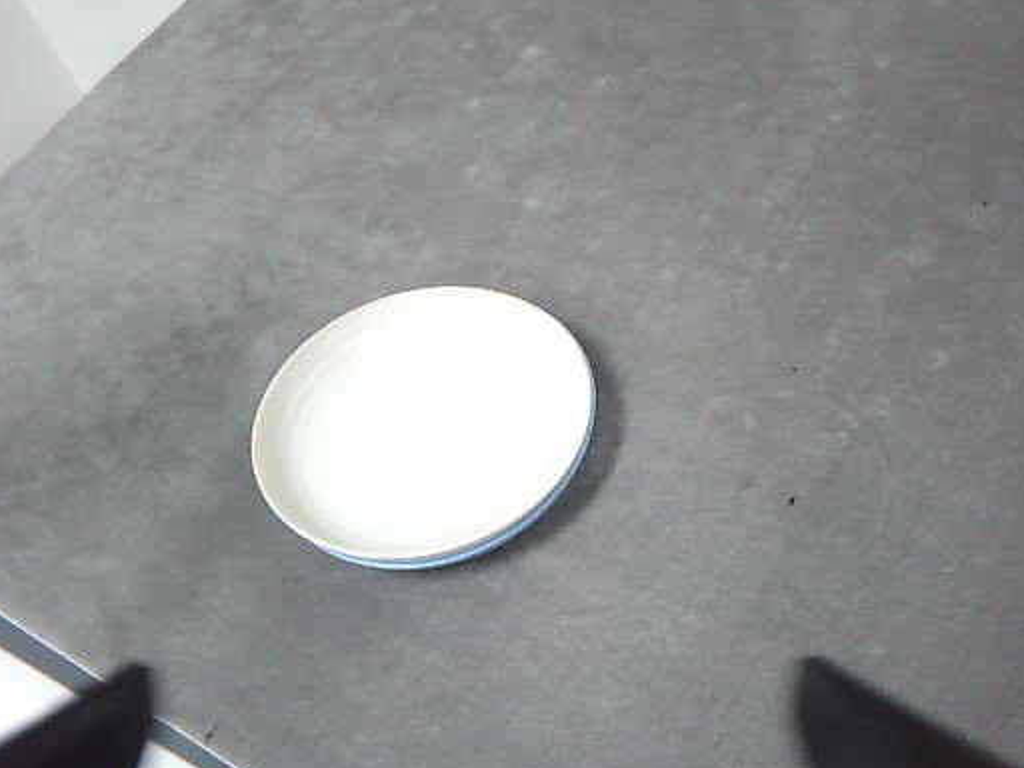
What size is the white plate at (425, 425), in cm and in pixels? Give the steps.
Real size ≈ 20.2 cm
Edge pixels: (271, 504), (580, 350)
Apparent size = √((580 - 271)² + (504 - 350)²) = 345 px
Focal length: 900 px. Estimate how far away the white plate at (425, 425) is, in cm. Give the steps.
Distance from the camera = focal length · real size / apparent size = 900 · 20.2 / 345 = 52.7 cm
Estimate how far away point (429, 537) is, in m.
0.499
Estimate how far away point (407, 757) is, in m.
0.448
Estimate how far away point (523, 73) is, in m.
0.724
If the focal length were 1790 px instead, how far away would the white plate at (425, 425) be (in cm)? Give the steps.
Distance from the camera = focal length · real size / apparent size = 1790 · 20.2 / 345 = 104.8 cm
